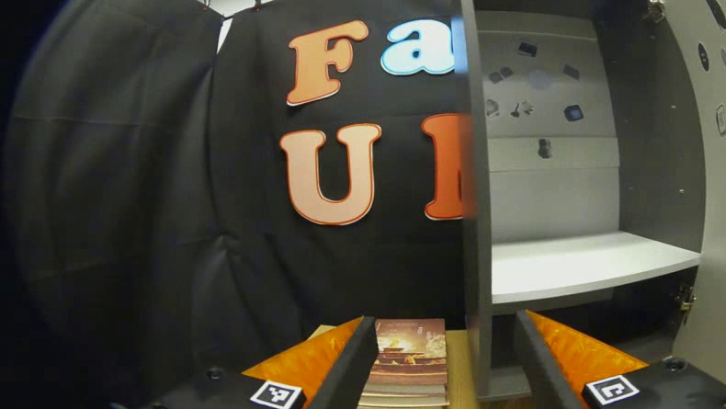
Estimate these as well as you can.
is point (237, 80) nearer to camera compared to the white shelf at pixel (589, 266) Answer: no
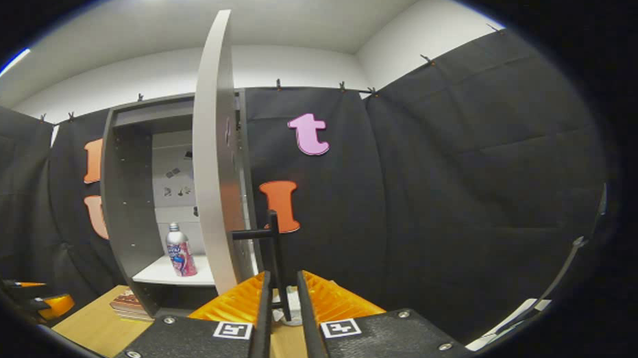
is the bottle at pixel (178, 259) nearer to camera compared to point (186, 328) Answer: no
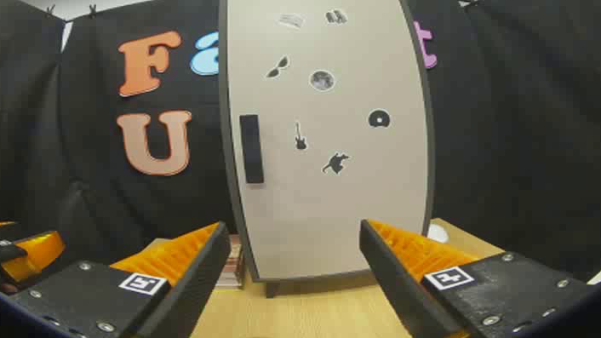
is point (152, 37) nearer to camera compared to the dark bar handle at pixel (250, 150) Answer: no
